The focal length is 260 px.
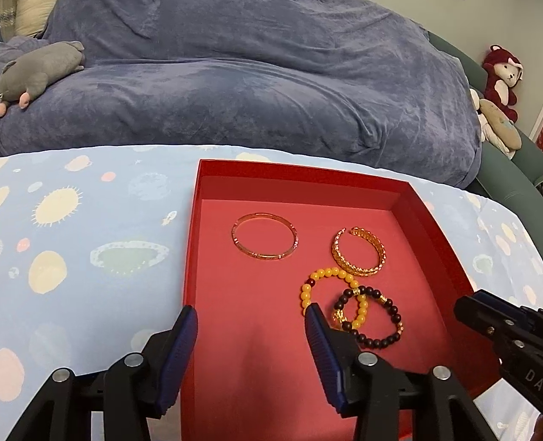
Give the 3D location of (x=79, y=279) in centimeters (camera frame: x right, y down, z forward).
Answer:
(-16.2, 4.7, 17.3)

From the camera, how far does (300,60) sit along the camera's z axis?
37.13 inches

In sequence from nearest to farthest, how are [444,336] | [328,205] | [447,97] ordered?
1. [444,336]
2. [328,205]
3. [447,97]

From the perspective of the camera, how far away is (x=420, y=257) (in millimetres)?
257

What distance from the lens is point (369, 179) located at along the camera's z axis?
276 millimetres

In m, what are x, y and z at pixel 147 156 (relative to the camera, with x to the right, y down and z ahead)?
(-0.161, -0.087, 0.309)

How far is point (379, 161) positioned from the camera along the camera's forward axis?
837 mm

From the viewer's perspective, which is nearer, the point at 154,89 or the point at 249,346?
the point at 249,346

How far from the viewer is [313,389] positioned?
153mm

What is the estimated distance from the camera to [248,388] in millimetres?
146

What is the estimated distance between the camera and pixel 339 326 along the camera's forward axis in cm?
18.8

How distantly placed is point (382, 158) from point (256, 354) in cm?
83.2

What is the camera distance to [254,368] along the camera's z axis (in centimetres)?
15.8

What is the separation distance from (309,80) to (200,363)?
0.925 metres

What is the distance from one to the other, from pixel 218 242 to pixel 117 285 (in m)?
0.096

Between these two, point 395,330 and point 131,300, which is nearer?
point 131,300

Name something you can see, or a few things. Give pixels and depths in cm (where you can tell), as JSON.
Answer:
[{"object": "yellow bead bracelet", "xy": [329, 294]}, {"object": "grey plush animal", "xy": [36, 71]}, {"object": "dark red plush monkey", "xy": [502, 78]}, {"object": "blue-grey throw", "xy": [228, 71], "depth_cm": 76.4}, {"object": "dark bead bracelet", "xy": [369, 315]}]

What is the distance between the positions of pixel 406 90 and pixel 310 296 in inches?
44.73
